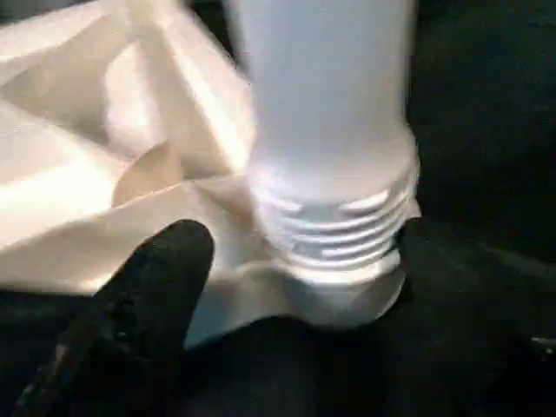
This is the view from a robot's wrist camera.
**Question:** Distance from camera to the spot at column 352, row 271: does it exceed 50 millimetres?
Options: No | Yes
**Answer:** Yes

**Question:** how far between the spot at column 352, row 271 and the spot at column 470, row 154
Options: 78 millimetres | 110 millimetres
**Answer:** 110 millimetres

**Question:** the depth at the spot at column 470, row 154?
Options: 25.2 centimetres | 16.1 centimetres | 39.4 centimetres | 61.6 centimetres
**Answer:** 16.1 centimetres

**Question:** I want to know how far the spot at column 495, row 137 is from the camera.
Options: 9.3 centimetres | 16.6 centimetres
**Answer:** 16.6 centimetres

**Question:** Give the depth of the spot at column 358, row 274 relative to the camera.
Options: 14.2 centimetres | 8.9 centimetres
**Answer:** 8.9 centimetres

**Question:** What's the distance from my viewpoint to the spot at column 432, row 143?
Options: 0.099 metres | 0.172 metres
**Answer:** 0.172 metres

